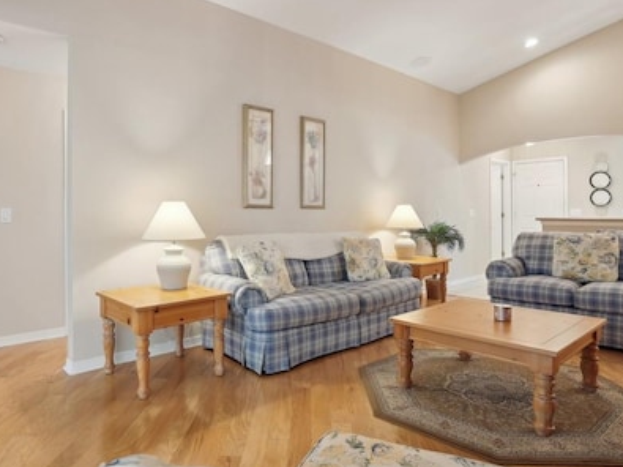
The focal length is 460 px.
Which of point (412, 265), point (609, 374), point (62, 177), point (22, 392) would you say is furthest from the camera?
point (412, 265)

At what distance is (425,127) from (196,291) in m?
4.12

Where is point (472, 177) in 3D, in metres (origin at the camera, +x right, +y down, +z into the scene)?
(2.37, -0.84, 6.94)

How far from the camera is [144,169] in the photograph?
10.9 ft

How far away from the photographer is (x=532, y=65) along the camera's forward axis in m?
5.93

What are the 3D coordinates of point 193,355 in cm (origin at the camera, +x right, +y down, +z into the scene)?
(-91, 92, 343)

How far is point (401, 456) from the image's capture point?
4.27 ft

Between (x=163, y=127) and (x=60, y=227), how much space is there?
4.55 feet

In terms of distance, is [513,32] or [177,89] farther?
[513,32]

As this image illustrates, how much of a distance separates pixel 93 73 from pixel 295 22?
196cm

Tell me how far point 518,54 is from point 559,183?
2.97 meters

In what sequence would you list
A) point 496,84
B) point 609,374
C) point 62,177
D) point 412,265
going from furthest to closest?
point 496,84 → point 412,265 → point 62,177 → point 609,374

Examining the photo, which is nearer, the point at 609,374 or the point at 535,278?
the point at 609,374

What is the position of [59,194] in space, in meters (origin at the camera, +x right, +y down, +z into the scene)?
(-2.21, -0.34, 3.82)

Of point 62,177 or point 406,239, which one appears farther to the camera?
point 406,239

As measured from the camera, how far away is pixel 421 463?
4.15ft

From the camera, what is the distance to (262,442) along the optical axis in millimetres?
2172

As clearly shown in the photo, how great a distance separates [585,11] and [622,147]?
3.29m

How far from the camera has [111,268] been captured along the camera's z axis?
3199 mm

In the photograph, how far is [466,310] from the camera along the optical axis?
313 cm

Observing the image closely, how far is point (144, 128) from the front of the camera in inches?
130

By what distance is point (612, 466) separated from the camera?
2080 millimetres

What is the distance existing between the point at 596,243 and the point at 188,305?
359 cm
